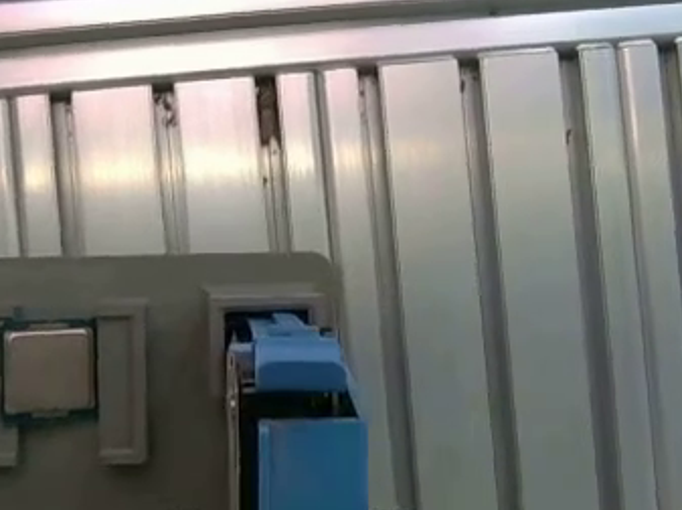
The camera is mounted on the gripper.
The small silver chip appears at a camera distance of 29.2 cm.
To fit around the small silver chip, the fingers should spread 3.2 cm.
